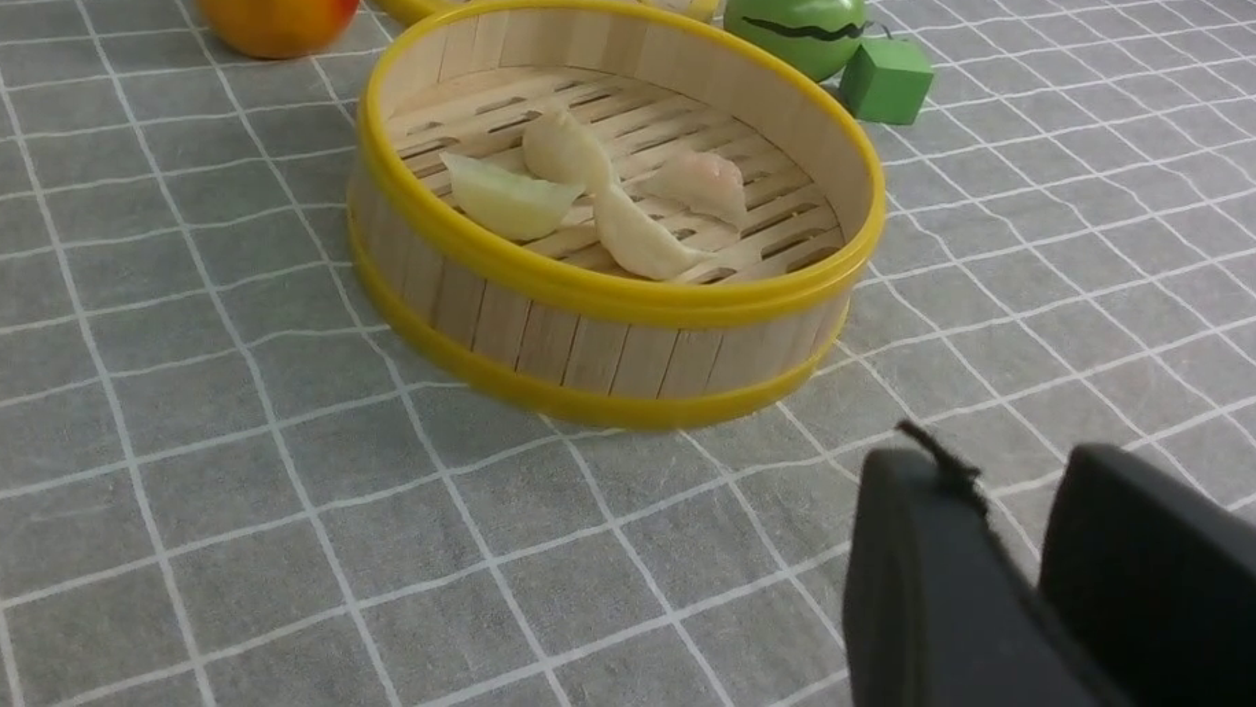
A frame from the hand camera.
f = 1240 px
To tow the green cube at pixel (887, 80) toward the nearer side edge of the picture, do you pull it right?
yes
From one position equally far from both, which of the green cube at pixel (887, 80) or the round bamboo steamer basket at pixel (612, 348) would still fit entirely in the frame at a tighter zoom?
the green cube
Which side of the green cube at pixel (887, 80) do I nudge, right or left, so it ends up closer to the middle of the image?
right
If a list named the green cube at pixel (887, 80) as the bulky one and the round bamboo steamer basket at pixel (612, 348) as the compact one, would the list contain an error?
yes
